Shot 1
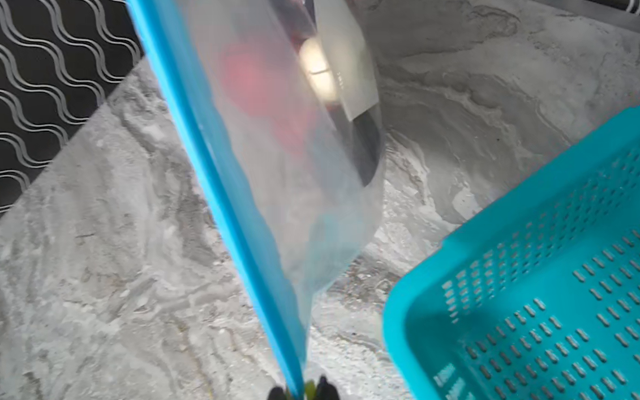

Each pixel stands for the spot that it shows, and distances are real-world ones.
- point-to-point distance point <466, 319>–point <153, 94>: 445 millimetres
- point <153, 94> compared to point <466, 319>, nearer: Point <466, 319>
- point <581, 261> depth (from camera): 308 millimetres
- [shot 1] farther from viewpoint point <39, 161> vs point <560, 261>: Point <39, 161>
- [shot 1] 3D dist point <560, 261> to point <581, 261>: 15 millimetres
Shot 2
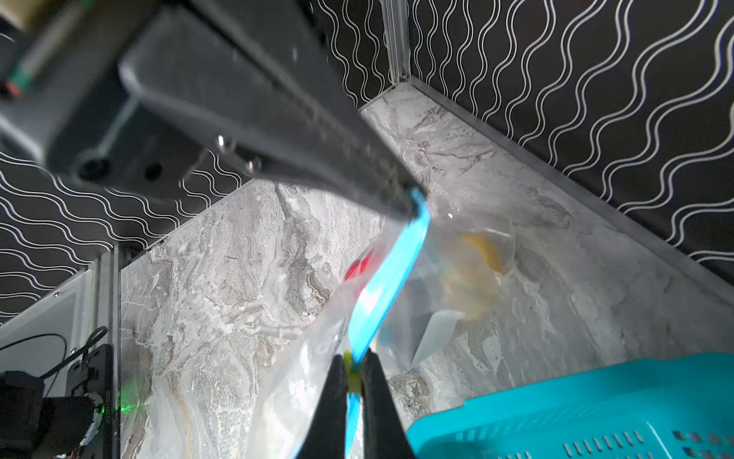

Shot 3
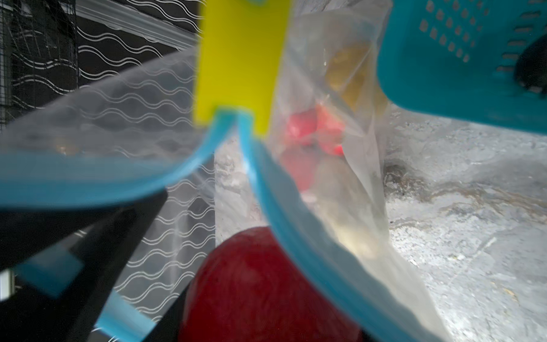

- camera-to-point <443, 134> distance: 198 millimetres
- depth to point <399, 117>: 224 millimetres
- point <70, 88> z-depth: 415 millimetres
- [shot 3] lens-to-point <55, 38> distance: 334 millimetres
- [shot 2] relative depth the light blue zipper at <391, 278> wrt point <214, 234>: -407 millimetres
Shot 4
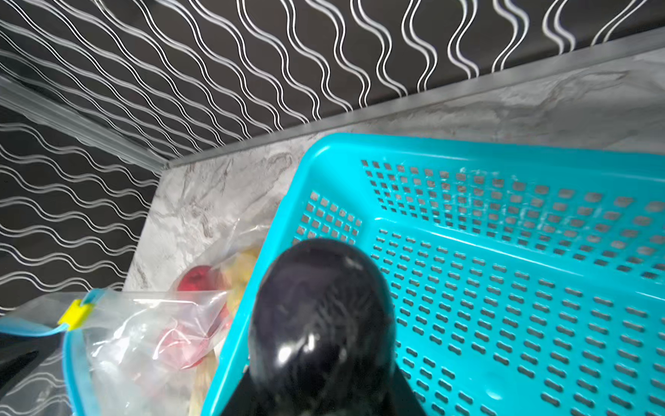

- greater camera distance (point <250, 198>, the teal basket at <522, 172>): Point <250, 198>
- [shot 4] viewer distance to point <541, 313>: 198 millimetres
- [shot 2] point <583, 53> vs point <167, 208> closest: Point <583, 53>
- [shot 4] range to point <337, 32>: 286 millimetres
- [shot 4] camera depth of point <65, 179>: 504 millimetres
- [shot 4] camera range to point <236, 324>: 209 millimetres
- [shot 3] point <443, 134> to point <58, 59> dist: 658 millimetres
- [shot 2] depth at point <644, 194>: 323 millimetres
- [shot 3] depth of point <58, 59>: 399 millimetres
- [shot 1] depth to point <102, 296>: 404 millimetres
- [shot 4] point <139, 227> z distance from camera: 616 millimetres
